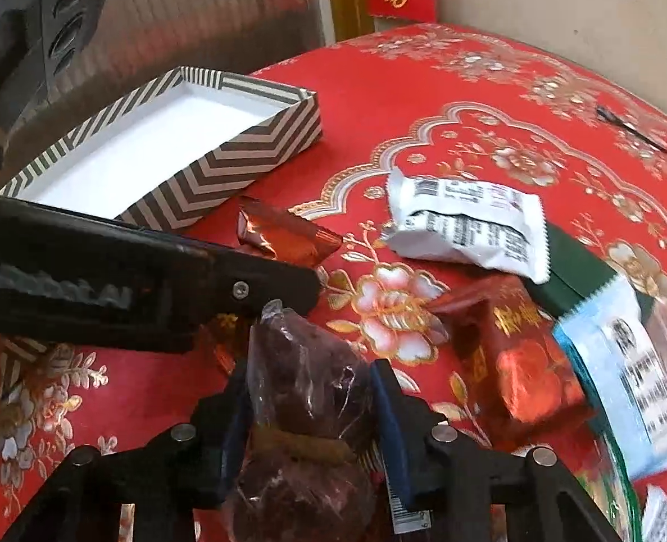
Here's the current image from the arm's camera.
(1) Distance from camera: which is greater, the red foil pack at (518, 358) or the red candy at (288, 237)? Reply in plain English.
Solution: The red candy is more distant.
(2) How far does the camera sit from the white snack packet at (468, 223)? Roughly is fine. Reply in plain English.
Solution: 0.15 m or so.
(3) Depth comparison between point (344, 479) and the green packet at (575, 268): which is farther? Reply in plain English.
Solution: Looks like the green packet at (575, 268).
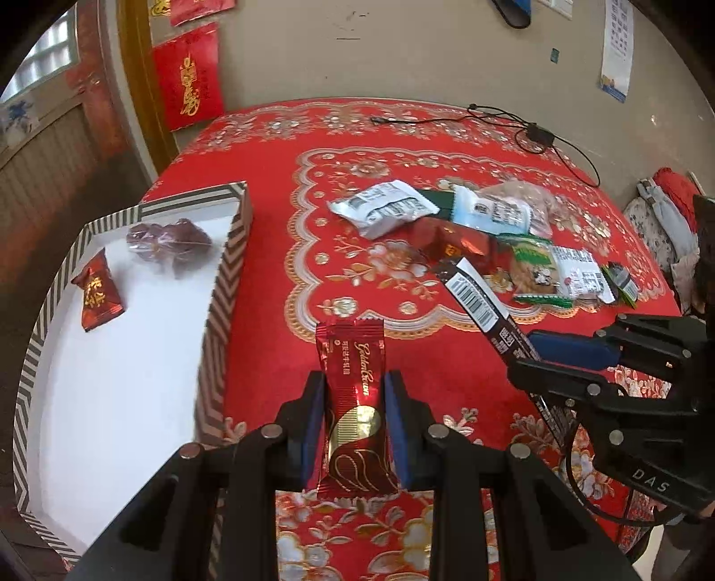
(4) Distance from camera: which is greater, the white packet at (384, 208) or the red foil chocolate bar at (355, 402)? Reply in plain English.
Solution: The white packet is more distant.
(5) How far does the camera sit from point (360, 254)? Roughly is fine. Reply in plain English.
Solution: 0.22 m or so.
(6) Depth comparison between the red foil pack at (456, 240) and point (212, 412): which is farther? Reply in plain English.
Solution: Looks like the red foil pack at (456, 240).
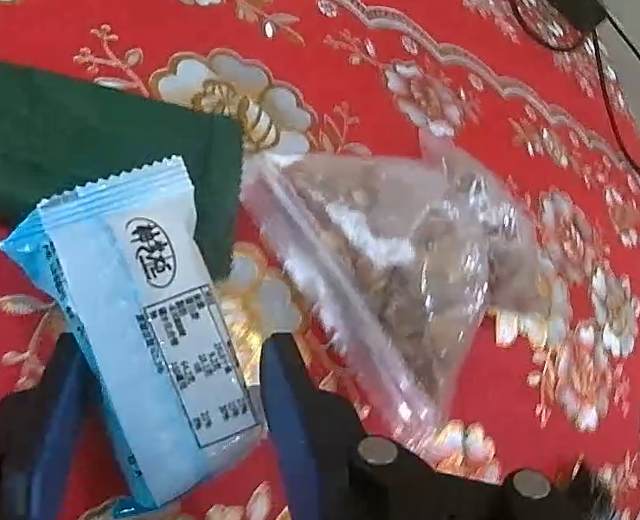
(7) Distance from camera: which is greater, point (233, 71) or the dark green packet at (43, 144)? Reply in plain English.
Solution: Point (233, 71) is more distant.
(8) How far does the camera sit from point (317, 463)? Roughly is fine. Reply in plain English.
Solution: 0.08 m or so.
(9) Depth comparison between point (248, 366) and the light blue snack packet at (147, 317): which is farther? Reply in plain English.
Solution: Looks like point (248, 366).
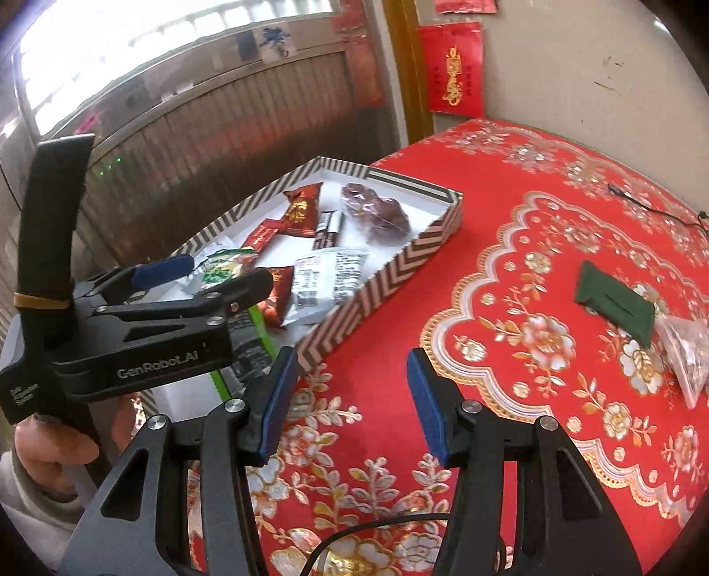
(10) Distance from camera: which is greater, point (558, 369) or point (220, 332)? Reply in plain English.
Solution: Point (558, 369) is more distant.
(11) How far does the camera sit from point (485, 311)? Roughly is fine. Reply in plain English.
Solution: 0.19 m or so.
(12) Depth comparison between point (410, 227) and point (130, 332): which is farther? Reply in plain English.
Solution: Looks like point (410, 227).
